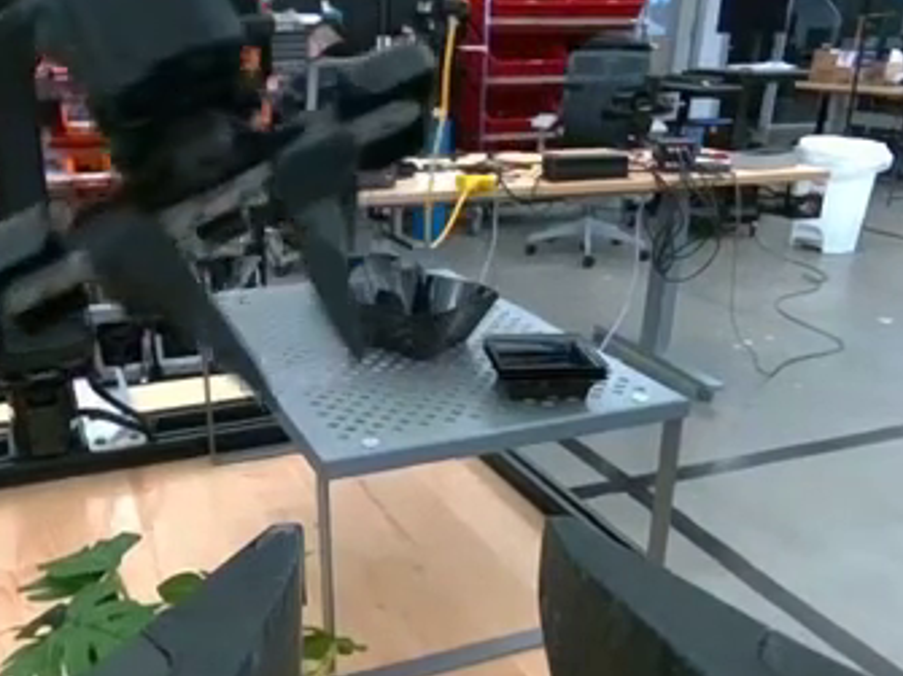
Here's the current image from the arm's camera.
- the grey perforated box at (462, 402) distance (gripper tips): 409 mm
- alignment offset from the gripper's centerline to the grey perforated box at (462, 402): right by 67 mm, down by 122 mm
